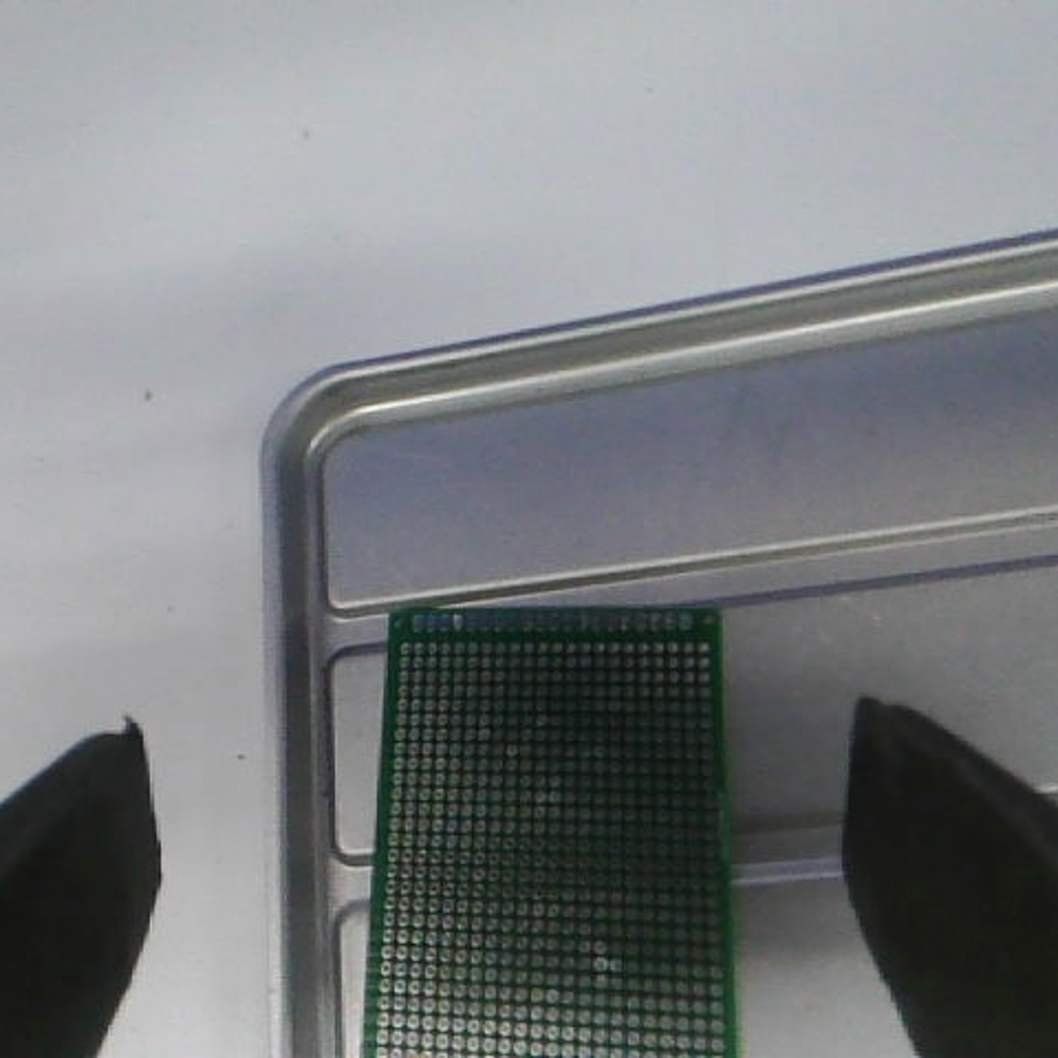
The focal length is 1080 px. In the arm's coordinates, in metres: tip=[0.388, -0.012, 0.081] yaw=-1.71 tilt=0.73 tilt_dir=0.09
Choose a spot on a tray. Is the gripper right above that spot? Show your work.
Tray: at (918, 463)
Where the gripper would land: (597, 838)
Error right in the image ~ 0.061 m
Error up in the image ~ 0.062 m
Image right, in the arm's axes = (cos(yaw), sin(yaw)) = (cos(-1.71), sin(-1.71)) = (-0.139, -0.990)
Image up, in the arm's axes = (-sin(yaw), cos(yaw)) = (0.990, -0.139)
Move = error right * image right + error up * image up = 0.061 * (-0.139, -0.990) + 0.062 * (0.990, -0.139) = (0.053, -0.069) m
Target = tip + move = (0.388, -0.012) + (0.053, -0.069) = (0.441, -0.081) m
Length of the move = sqrt(0.053**2 + (-0.069)**2) = 0.087 m
Lined up (within 0.02 m)? 0.087 >= 0.02, so no
